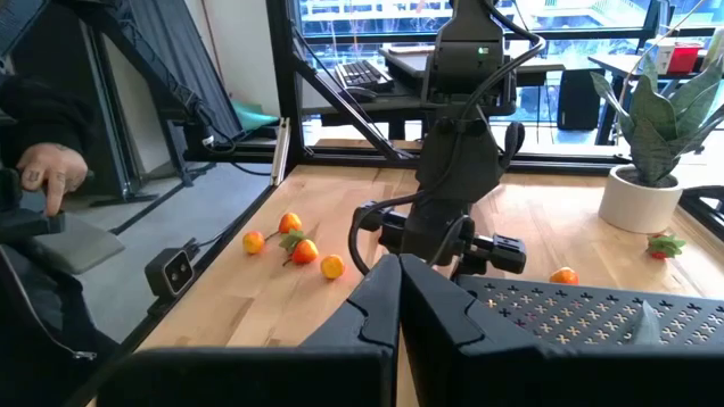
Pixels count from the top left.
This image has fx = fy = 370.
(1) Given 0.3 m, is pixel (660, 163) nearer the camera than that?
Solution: no
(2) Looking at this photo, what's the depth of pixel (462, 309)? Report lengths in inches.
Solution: I'd say 3 in.
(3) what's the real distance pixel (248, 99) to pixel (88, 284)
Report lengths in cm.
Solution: 229 cm or so.
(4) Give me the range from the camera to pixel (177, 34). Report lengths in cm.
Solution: Approximately 269 cm.
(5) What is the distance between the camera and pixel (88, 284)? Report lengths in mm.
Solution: Pixel (88, 284) sits about 1727 mm away.
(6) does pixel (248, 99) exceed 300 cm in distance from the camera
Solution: yes
